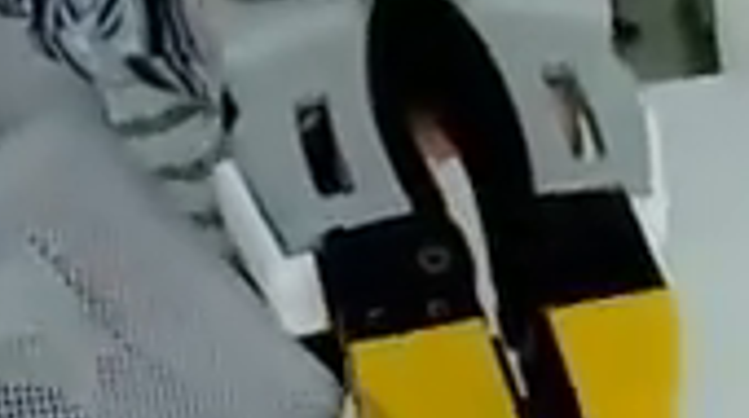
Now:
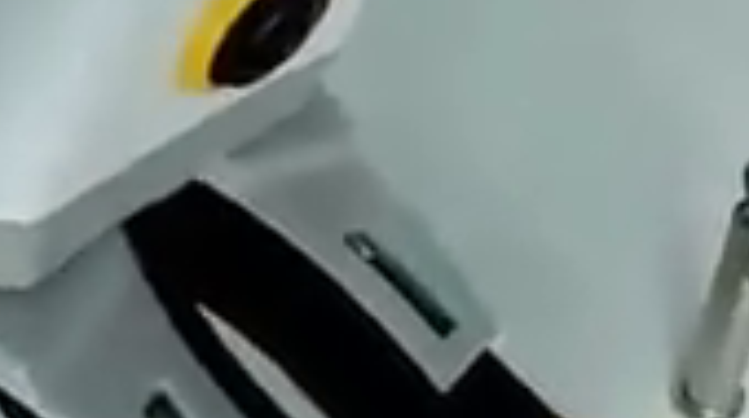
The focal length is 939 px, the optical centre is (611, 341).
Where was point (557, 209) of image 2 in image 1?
out of view
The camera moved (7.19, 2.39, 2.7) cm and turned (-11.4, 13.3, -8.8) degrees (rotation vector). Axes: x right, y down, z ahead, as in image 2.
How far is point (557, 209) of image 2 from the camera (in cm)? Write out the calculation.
In image 1: out of view, so can't triangulate
Depth ≈ 28.6 cm
